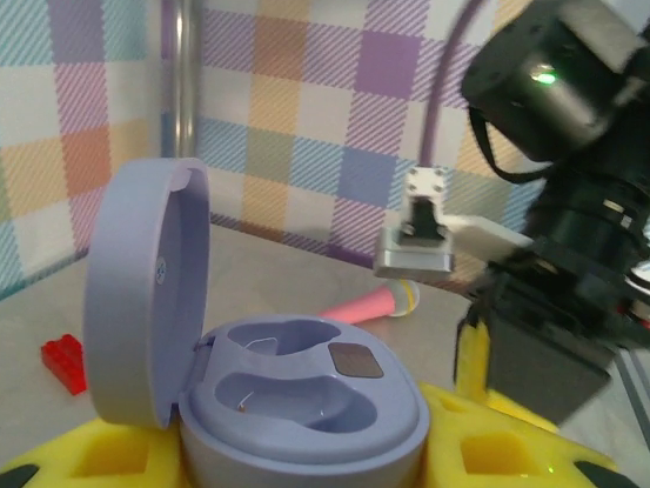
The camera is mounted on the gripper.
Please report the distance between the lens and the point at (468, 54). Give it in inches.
25.6
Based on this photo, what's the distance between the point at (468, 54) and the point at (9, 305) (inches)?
26.5
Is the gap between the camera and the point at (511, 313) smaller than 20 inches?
Yes.
